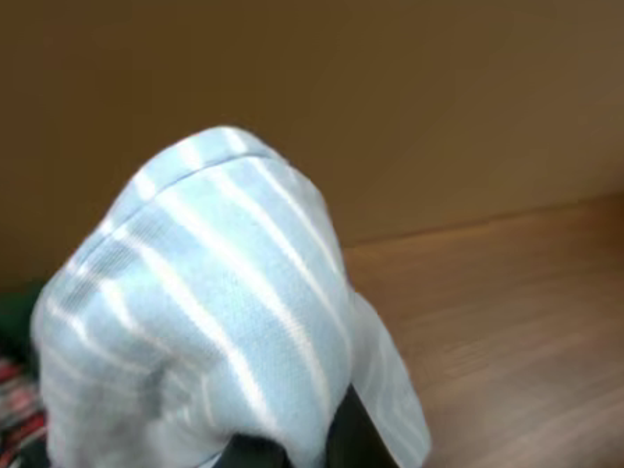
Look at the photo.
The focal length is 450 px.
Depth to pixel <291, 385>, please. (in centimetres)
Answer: 6.9 centimetres.
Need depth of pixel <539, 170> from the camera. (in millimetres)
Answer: 523 millimetres.
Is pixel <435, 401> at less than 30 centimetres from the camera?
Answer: No.
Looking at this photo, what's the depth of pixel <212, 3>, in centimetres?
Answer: 22.2 centimetres.
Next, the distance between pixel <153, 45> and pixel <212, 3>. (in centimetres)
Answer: 3.6 centimetres.
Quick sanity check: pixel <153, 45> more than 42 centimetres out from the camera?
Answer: No.
